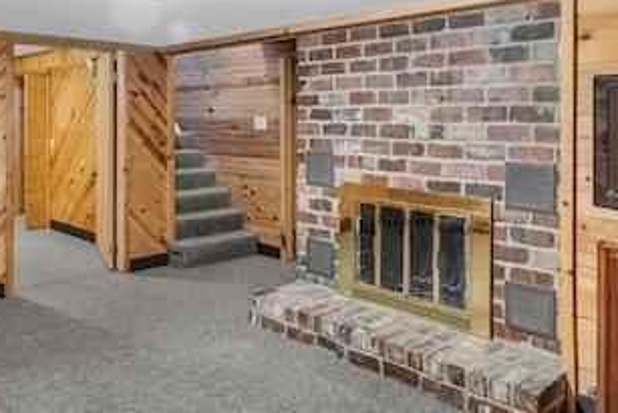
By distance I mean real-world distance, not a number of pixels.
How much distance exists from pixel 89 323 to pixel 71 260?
6.17 ft

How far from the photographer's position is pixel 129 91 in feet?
17.0

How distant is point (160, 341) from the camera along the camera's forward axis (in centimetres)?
375

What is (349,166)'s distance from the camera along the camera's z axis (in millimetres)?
3997

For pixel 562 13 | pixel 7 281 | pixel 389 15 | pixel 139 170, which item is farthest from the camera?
pixel 139 170

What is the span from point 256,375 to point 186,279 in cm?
202

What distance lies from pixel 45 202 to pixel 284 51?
364 cm

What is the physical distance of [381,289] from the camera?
393 centimetres

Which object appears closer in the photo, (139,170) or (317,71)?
(317,71)

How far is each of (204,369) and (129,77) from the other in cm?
287

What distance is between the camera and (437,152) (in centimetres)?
355

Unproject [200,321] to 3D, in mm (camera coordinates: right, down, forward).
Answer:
(-743, 753, 4151)

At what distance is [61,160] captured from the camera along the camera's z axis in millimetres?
6909

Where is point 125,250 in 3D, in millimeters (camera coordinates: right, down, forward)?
(-1625, 383, 5315)

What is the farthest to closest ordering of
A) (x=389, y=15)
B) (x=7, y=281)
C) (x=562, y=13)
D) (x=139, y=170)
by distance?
(x=139, y=170), (x=7, y=281), (x=389, y=15), (x=562, y=13)

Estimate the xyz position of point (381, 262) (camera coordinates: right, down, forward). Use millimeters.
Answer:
(422, 329, 3917)

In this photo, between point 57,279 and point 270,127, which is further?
point 270,127

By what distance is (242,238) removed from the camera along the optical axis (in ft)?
19.7

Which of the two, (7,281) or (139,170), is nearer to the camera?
(7,281)

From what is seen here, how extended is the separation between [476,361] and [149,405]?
156 cm

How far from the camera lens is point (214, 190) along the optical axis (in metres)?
6.29

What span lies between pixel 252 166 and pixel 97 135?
158 centimetres

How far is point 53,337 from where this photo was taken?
3744mm
